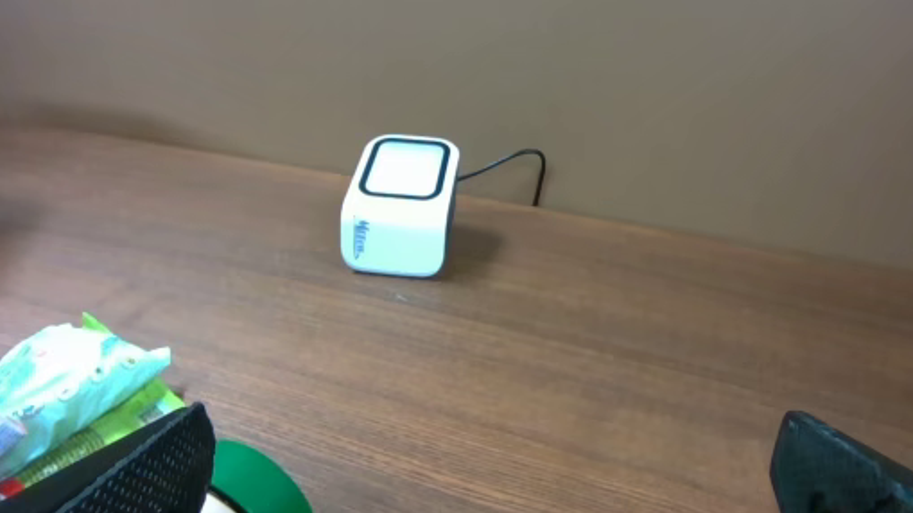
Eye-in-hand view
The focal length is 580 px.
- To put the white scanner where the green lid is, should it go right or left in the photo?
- left
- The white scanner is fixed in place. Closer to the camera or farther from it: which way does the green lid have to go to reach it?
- farther
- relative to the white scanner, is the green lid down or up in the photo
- down
